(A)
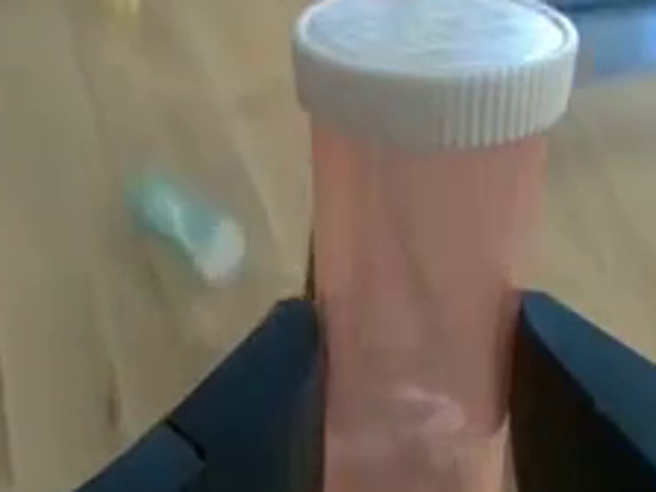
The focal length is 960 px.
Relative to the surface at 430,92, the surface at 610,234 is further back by 7.8 inches.
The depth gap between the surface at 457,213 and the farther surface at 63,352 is 12.6 inches.
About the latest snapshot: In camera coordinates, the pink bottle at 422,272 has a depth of 3.6 inches.
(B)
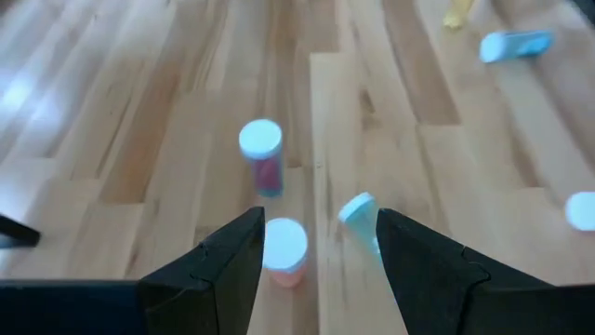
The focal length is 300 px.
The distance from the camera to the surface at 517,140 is 9.9 inches.
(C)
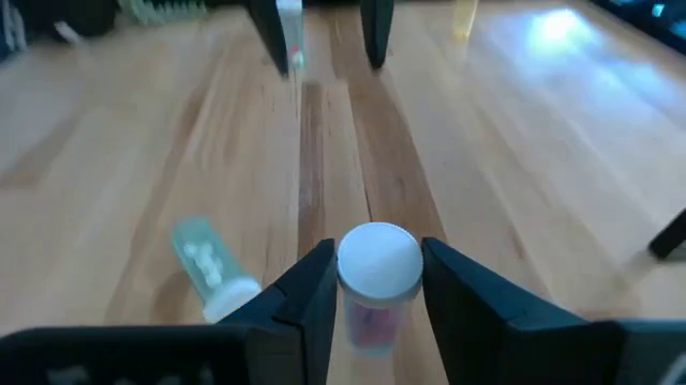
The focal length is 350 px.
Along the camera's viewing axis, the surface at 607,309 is 6.8 inches out.
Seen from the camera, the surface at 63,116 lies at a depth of 11.6 inches.
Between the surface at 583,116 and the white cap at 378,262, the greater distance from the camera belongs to the surface at 583,116.
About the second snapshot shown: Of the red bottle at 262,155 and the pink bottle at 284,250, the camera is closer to the pink bottle.
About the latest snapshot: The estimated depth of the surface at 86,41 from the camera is 15.8 inches.
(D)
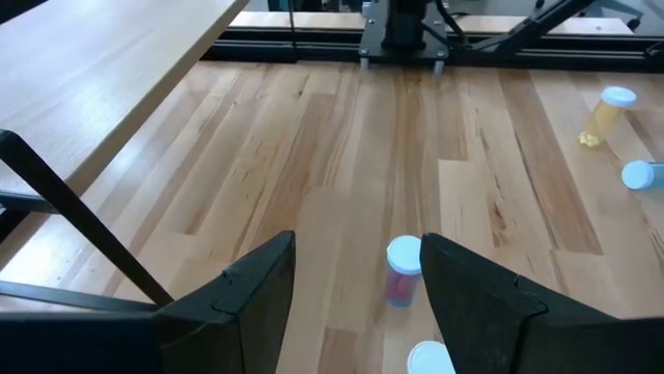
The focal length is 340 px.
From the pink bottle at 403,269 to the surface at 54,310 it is 10.9 inches.
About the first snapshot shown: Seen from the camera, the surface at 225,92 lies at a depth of 21.6 inches.
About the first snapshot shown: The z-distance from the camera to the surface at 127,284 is 17.2 inches.
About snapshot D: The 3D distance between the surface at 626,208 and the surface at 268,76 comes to 17.8 inches.
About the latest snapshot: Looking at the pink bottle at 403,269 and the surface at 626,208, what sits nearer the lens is the pink bottle at 403,269.
